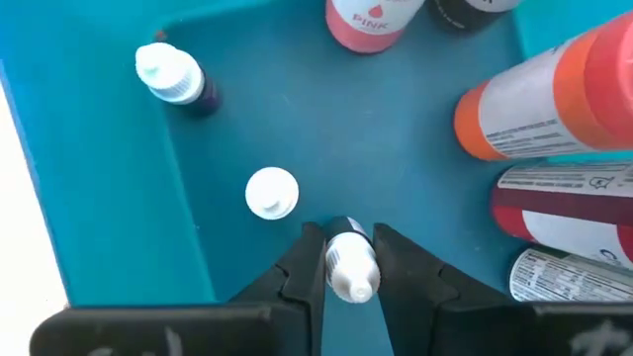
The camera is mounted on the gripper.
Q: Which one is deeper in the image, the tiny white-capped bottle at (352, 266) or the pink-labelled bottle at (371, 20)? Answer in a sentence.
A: Between the pink-labelled bottle at (371, 20) and the tiny white-capped bottle at (352, 266), the greater distance from the camera belongs to the pink-labelled bottle.
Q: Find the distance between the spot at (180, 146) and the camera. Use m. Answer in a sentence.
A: From the lens, the spot at (180, 146) is about 0.143 meters away.
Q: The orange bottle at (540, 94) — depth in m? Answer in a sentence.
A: The distance between the lens and the orange bottle at (540, 94) is 0.094 meters.
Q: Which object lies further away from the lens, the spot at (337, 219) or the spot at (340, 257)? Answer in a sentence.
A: In this photo, of the spot at (337, 219) and the spot at (340, 257), the more distant one is the spot at (337, 219).
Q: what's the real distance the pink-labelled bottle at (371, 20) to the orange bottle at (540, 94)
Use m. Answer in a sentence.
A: The 3D distance between the pink-labelled bottle at (371, 20) and the orange bottle at (540, 94) comes to 0.059 meters.
